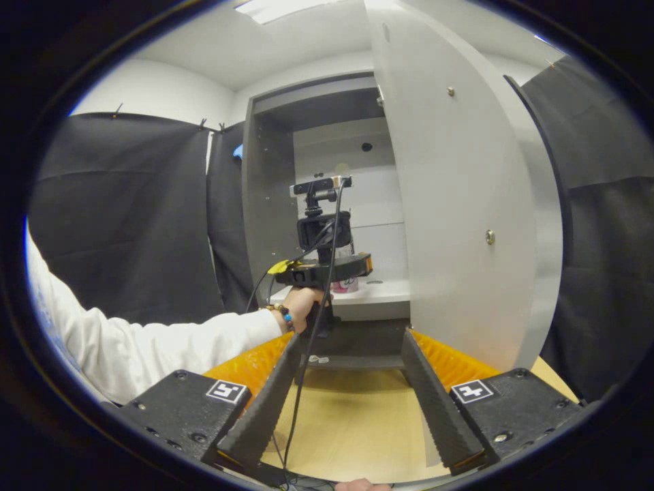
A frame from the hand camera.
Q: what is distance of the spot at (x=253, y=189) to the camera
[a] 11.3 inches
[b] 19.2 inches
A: b
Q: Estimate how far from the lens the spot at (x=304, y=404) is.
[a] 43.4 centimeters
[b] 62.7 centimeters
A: a
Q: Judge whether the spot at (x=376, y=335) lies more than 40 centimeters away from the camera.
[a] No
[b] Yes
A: b
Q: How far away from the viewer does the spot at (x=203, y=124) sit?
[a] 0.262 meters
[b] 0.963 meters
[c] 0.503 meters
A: b
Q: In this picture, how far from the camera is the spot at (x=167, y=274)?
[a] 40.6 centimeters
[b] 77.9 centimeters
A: b
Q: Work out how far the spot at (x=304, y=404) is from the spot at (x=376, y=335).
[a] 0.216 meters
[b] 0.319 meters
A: b
